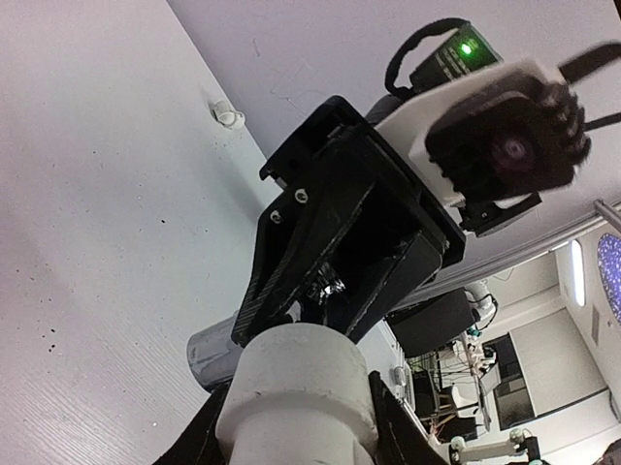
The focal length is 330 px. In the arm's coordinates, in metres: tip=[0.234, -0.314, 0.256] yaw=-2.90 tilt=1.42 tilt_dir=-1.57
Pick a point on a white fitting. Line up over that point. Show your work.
White fitting: pixel (298, 407)
Going straight down, the gripper lands at: (53, 417)
Error right in the picture ~ -0.018 m (as if seen from straight overhead; perspective puts the point's pixel right of the landing spot)
Error up in the picture ~ -0.011 m (as if seen from straight overhead; perspective puts the point's pixel above the landing spot)
Picture right, in the arm's axes = (cos(yaw), sin(yaw)) = (cos(-2.90), sin(-2.90)) = (-0.971, -0.239)
Picture up, in the arm's axes = (-sin(yaw), cos(yaw)) = (0.239, -0.971)
Move = error right * picture right + error up * picture up = -0.018 * (-0.971, -0.239) + (-0.011) * (0.239, -0.971) = (0.015, 0.015) m
Target = tip + move = (0.234, -0.314) + (0.015, 0.015) = (0.249, -0.299) m
Length of the move = sqrt(0.015**2 + 0.015**2) = 0.021 m
Already lined up (within 0.02 m)? 0.021 >= 0.02, so no
